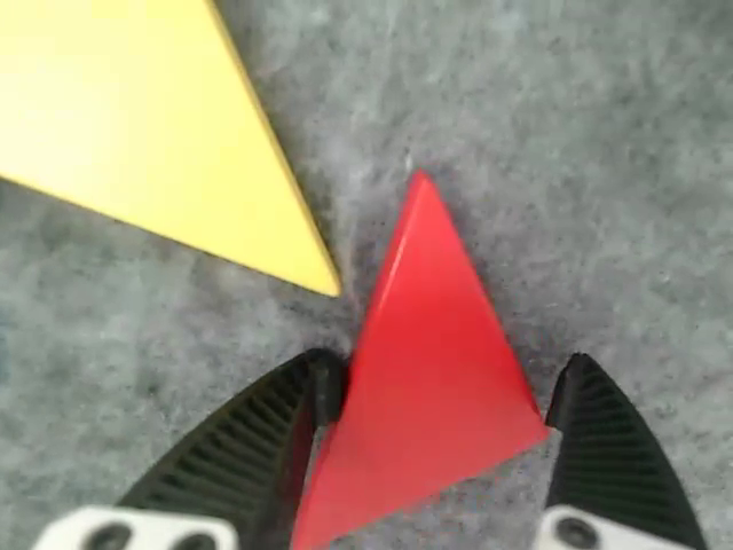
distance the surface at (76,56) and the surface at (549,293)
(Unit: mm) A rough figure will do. About 108 mm apart.
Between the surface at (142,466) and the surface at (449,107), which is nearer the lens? That would be the surface at (449,107).
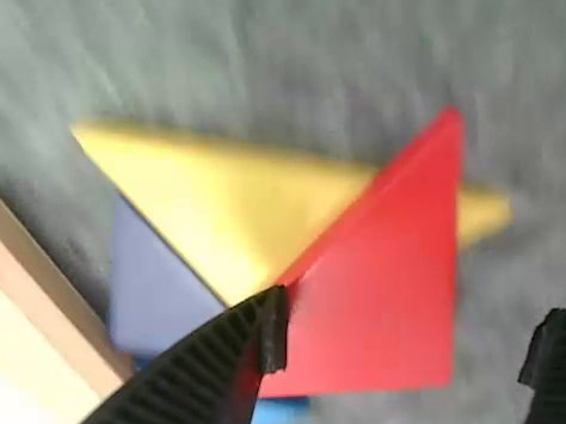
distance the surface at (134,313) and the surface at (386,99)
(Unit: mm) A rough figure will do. About 84 mm apart.
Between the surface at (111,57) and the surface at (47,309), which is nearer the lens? That would be the surface at (111,57).
